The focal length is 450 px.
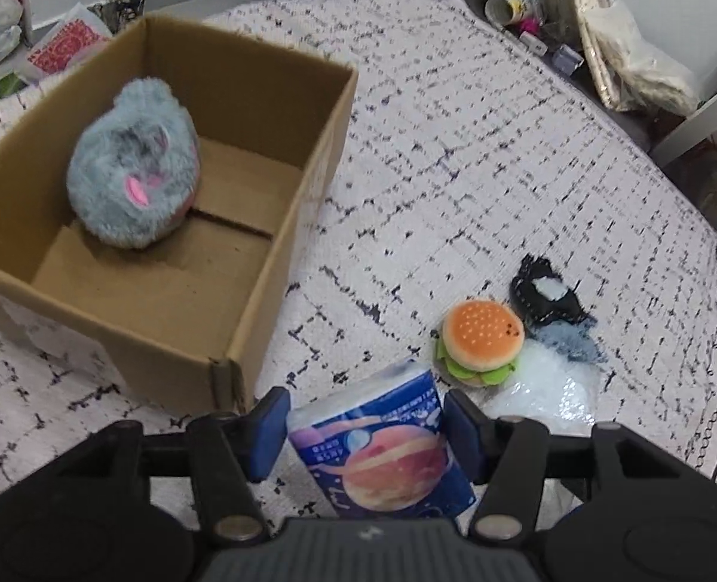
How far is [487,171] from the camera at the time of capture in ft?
1.262

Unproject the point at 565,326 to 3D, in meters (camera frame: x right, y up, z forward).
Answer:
(0.144, -0.025, 0.286)

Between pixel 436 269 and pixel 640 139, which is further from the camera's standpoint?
pixel 640 139

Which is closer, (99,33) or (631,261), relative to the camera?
(631,261)

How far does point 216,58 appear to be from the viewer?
9.92 inches

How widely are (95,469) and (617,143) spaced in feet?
2.097

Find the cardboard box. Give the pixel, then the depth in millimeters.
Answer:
(255, 312), 154 millimeters

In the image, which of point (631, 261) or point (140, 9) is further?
point (140, 9)

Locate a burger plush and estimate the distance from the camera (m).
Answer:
[482,342], 0.246 m

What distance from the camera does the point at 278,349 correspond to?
0.250 metres

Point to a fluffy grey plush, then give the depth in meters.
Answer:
[135, 175], 0.215 meters

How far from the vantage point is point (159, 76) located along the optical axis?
0.874 feet

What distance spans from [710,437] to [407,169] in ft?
1.274

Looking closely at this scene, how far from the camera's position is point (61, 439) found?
18.4cm

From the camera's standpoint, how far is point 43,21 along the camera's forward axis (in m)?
0.863

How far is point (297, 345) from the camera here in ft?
0.839

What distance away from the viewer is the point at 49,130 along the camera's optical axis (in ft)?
0.620

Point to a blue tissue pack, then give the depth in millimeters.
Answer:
(380, 449), 132 millimeters

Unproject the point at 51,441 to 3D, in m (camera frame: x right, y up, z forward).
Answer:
(-0.160, -0.078, 0.181)

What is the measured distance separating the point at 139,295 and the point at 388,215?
0.178 meters

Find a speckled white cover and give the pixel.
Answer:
[494,145]

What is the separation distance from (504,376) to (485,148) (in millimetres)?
246

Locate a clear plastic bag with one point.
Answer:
[548,384]
